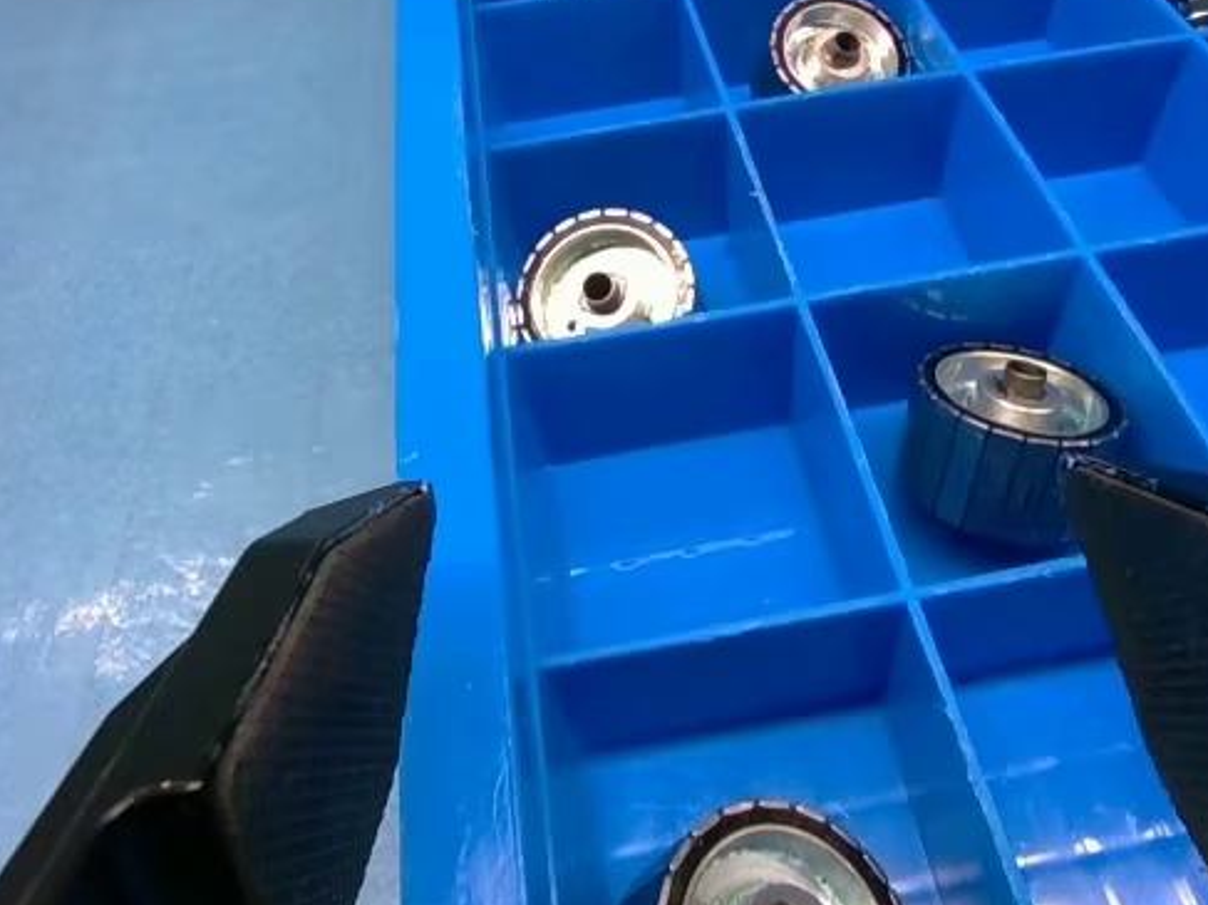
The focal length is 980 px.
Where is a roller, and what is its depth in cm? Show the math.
Position in the image: (755, 896)
Opposite edges: (666, 877), (884, 877)
Apparent size = 884 - 666 = 218 px
Real size ≈ 2.8 cm
Distance = focal length × real size / apparent size = 980 × 2.8 / 218 = 12.6 cm
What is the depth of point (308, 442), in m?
0.210
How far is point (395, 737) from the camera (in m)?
0.089
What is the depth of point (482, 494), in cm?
13.0
